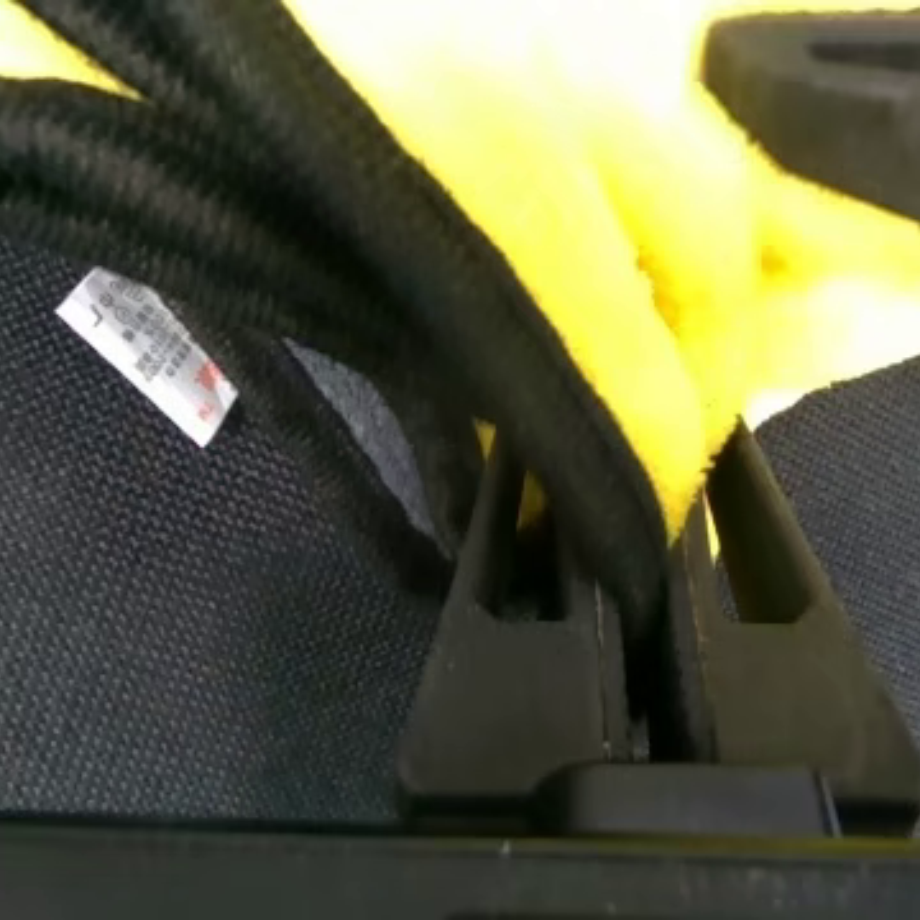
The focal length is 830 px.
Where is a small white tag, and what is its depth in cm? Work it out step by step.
Location: (116, 310)
Edge pixels: (82, 281), (224, 413)
Apparent span = sqrt((224 - 82)**2 + (413 - 281)**2) = 194 px
Actual span ~ 2.3 cm
Depth = focal length * actual span / apparent span = 830 * 2.3 / 194 = 9.8 cm
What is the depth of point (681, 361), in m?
0.092
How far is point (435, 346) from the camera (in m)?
0.089
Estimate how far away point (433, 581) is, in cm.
12.5
